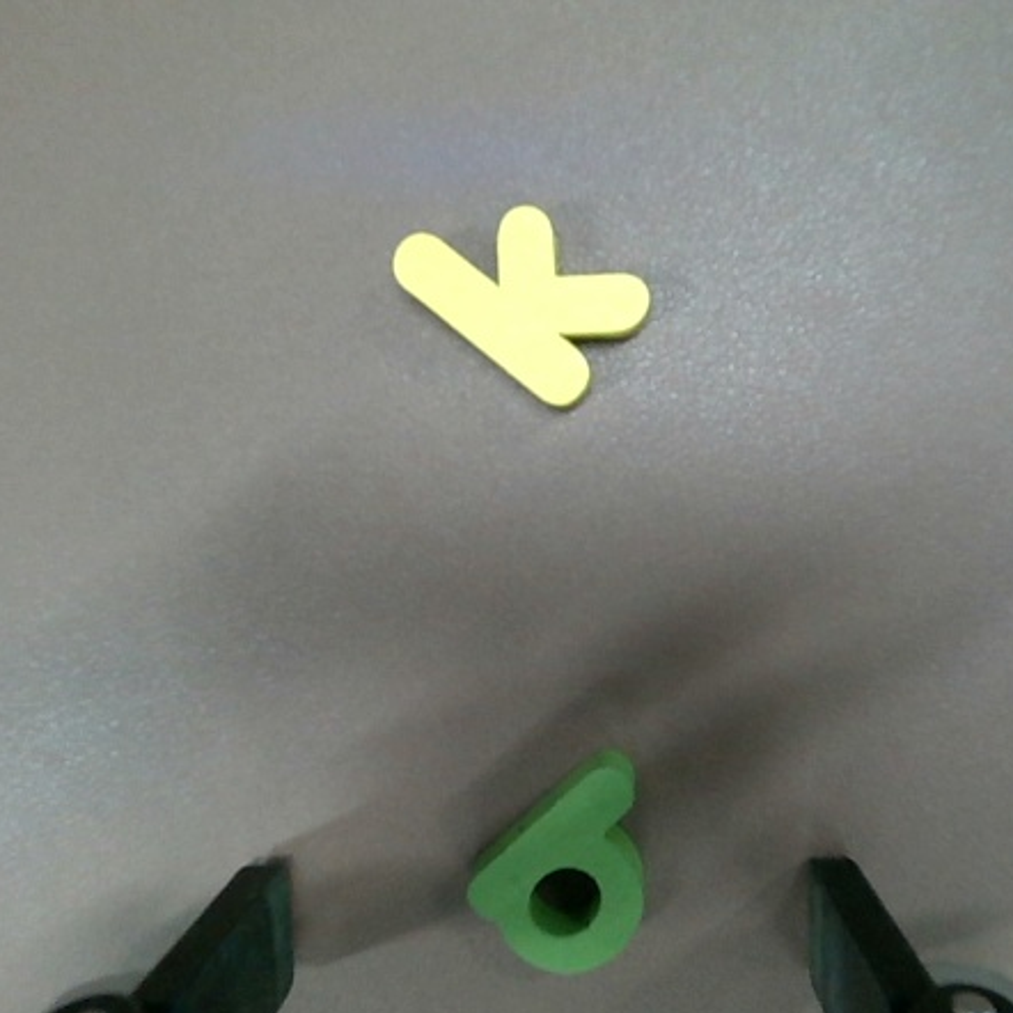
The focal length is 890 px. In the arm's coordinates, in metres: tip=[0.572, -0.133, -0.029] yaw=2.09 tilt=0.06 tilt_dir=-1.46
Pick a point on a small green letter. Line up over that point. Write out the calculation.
Small green letter: at (562, 881)
Spot straight below the gripper: (551, 876)
Gap right in the image: about 0.004 m
Gap up in the image: about 0.008 m
Image right, in the arm's axes = (cos(yaw), sin(yaw)) = (cos(2.09), sin(2.09)) = (-0.496, 0.868)
Image up, in the arm's axes = (-sin(yaw), cos(yaw)) = (-0.868, -0.496)
Move = gap right * image right + gap up * image up = 0.004 * (-0.496, 0.868) + 0.008 * (-0.868, -0.496) = (-0.009, 0.000) m
Target = tip + move = (0.572, -0.133) + (-0.009, 0.000) = (0.563, -0.133) m
Length of the move = sqrt((-0.009)^2 + 0.000^2) = 0.009 m
Already lined up (within 0.02 m)? 0.009 < 0.02, so yes
